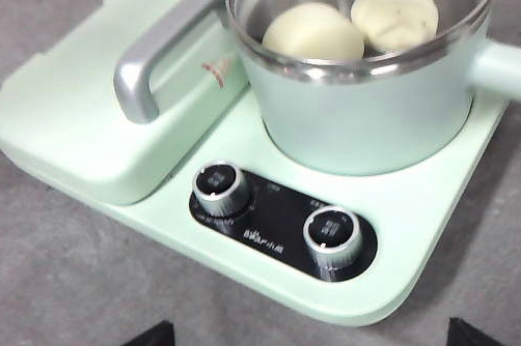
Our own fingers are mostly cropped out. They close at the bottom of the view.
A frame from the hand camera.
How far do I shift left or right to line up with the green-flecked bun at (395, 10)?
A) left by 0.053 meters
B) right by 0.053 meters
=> B) right by 0.053 meters
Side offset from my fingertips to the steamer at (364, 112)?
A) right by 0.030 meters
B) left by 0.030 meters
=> A) right by 0.030 meters
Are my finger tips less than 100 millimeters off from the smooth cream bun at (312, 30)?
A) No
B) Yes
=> A) No
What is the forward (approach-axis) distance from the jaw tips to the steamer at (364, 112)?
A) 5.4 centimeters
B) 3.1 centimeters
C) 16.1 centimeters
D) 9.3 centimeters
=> C) 16.1 centimeters
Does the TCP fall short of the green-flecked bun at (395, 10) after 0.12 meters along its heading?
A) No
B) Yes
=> B) Yes
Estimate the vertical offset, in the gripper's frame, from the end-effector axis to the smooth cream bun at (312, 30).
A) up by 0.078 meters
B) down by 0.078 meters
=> A) up by 0.078 meters
